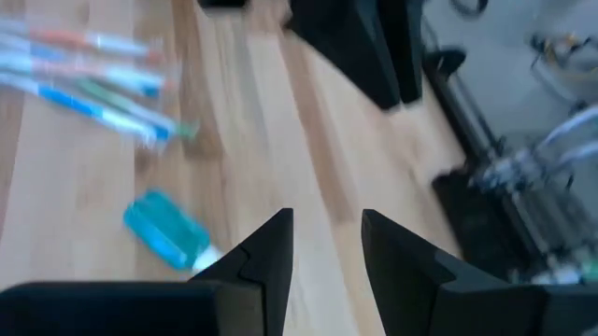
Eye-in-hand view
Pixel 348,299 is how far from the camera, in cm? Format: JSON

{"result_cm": 27.9}

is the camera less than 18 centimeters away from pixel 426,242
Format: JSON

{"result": true}

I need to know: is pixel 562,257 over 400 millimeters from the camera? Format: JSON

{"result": false}

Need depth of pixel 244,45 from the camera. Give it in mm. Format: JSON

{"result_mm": 387}

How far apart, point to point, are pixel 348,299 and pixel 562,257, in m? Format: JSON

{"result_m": 0.208}

